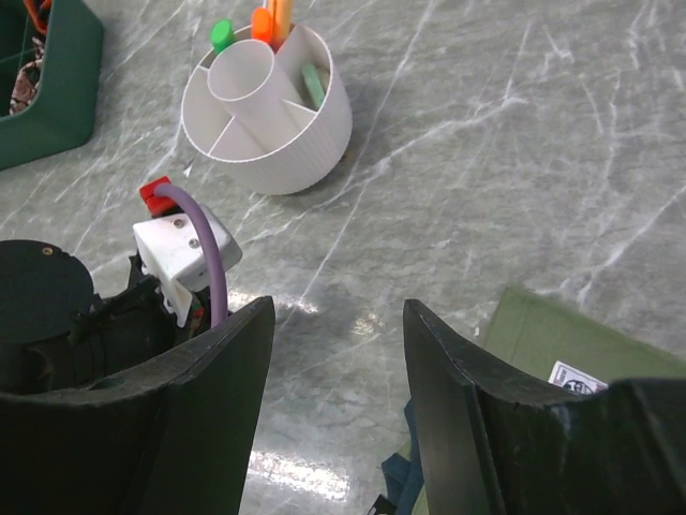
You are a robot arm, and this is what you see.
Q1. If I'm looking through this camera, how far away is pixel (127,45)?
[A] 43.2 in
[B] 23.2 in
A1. B

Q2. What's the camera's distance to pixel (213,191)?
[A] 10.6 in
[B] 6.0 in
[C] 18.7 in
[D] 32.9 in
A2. C

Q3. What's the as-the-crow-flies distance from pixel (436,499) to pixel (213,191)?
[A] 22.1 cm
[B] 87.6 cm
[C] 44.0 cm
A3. C

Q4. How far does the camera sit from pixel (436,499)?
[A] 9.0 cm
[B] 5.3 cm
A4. A

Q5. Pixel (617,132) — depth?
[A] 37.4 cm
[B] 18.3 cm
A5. A

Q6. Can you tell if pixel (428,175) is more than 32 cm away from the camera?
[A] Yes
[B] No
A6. A

